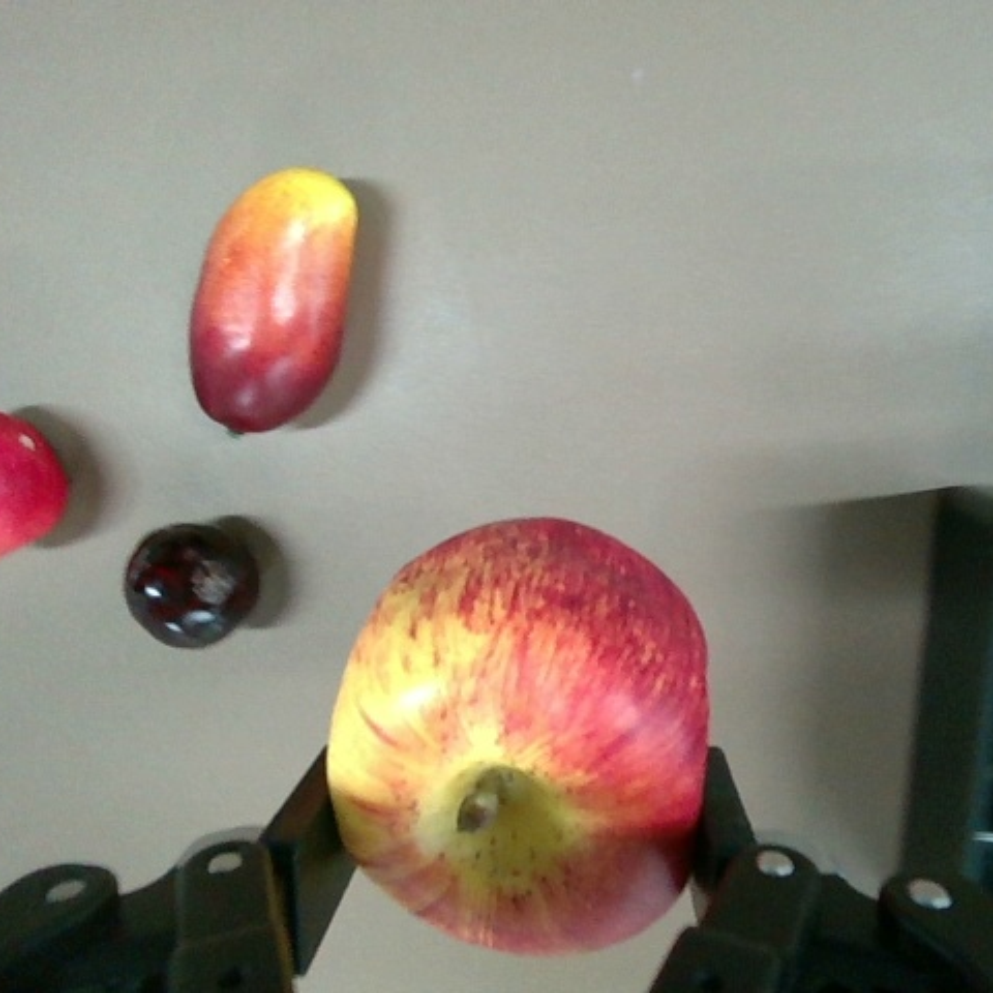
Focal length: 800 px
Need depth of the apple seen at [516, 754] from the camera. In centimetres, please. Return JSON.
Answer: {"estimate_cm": 11.9}
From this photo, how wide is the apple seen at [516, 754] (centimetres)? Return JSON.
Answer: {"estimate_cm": 6.0}
